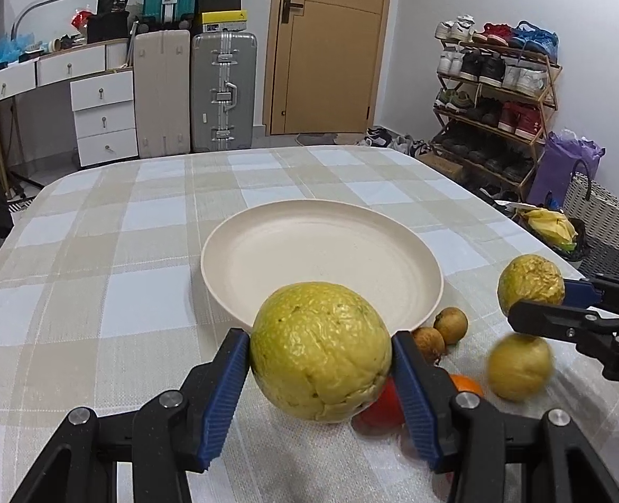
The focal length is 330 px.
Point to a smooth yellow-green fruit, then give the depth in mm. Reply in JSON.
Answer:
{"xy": [321, 359], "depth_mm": 97}

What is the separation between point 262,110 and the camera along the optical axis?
2.430m

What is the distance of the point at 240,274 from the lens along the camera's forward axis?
0.314 m

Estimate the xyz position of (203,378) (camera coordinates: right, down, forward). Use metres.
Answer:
(-0.031, 0.037, 0.086)

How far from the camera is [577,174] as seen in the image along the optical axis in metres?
1.054

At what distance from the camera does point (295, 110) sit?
253.4 centimetres

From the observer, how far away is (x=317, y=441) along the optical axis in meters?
0.187

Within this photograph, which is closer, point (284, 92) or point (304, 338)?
point (304, 338)

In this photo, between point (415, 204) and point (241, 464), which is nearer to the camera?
point (241, 464)

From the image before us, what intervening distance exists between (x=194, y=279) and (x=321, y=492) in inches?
8.97

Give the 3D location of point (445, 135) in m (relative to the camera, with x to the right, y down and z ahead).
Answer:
(0.940, -0.806, 2.005)

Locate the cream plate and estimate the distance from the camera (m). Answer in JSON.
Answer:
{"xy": [274, 248], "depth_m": 0.356}

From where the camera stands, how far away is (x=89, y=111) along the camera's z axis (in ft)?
4.866

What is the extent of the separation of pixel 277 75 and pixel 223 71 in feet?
2.486

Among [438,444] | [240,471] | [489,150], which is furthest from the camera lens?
[489,150]

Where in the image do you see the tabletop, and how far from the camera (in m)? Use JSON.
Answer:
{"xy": [115, 301], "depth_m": 0.269}

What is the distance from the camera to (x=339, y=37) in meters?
2.255

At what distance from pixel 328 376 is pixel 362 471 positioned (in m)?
0.128

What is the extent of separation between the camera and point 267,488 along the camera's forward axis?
156mm

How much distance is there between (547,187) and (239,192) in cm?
154.2
